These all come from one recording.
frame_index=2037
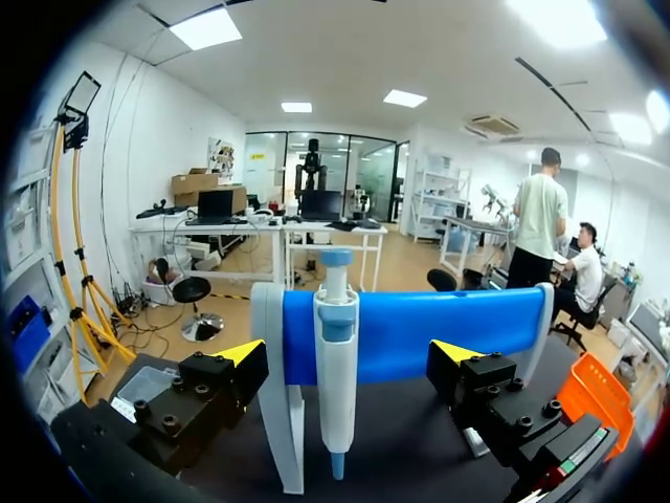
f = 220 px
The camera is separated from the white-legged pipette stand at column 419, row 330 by 0.15 metres.
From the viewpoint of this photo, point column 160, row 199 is 1.98 metres away.
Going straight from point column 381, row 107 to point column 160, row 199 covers 3.94 metres.
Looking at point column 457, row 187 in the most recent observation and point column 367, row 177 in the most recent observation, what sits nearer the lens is point column 457, row 187 in the most recent observation.
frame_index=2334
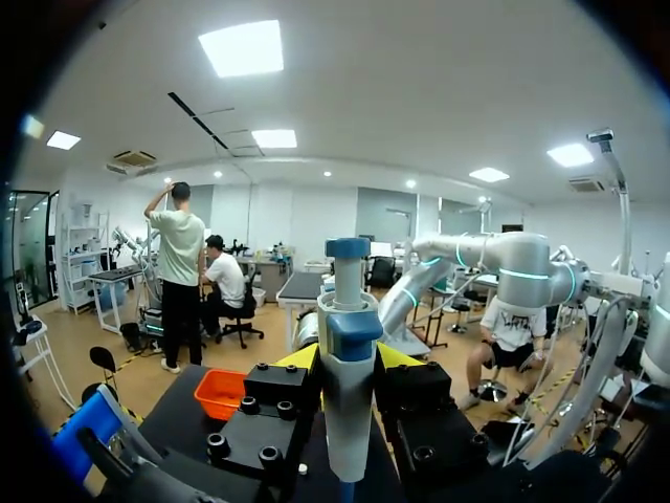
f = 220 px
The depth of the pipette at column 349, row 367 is 0.08 metres.
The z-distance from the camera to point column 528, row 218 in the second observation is 4.69 metres.
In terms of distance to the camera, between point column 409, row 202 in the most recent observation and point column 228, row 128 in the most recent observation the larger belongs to point column 409, row 202 in the most recent observation.
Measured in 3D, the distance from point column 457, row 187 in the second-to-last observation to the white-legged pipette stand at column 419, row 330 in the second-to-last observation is 4.97 metres.
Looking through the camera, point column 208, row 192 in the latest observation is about 4.72 metres away.
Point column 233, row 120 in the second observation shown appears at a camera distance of 2.03 metres.
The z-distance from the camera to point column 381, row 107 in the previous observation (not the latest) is 3.41 metres.
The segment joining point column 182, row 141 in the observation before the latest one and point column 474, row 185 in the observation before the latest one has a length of 5.60 metres.
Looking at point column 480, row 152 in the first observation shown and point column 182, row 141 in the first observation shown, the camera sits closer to point column 182, row 141 in the first observation shown.
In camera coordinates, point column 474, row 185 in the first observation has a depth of 4.22 metres.
